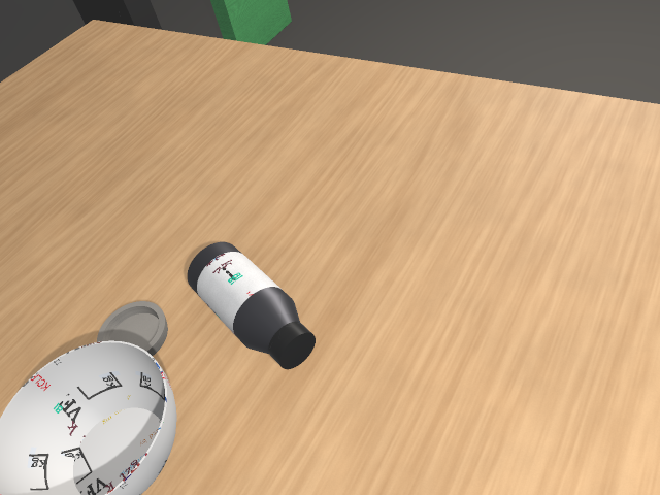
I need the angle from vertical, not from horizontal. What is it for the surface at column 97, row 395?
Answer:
31°.
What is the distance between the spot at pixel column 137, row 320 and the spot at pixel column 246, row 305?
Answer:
4.6 in.
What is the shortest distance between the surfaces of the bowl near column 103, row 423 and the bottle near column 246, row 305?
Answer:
2.1 in.
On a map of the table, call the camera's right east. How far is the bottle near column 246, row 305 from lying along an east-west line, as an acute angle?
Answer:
49°.
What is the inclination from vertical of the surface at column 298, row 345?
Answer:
0°.
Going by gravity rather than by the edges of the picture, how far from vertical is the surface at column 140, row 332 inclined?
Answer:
90°.
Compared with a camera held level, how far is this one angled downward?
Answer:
48°.
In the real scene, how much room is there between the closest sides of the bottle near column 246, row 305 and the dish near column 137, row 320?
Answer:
1.1 in.
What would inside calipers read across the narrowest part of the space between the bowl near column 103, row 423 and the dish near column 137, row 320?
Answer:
1.0 in.
